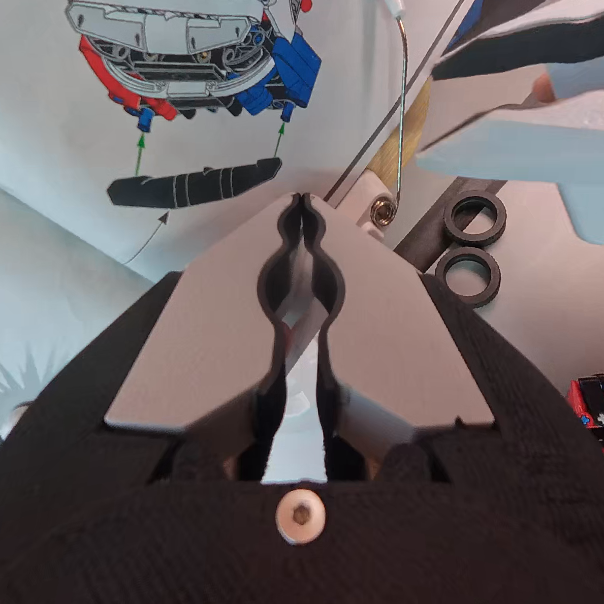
camera to the surface at (x=559, y=55) distance pls
Roughly is fine. Tell me briefly.
=> Roughly 13 cm.
So how far away from us is the surface at (x=330, y=126) in this picture? Roughly is fine. Tell me briefly.
=> Maybe 14 cm.
Could you estimate how far the surface at (x=238, y=496) is from the camera? Roughly is fine. Tell me briefly.
=> Estimated at 6 cm.
Estimate how far from the lens the surface at (x=205, y=325) is. Roughly is fine. Tell me briefly.
=> Roughly 8 cm from the viewpoint.
How far does the camera sit from the surface at (x=380, y=351)? Roughly is fine. Answer in a sentence.
=> That's 8 cm.
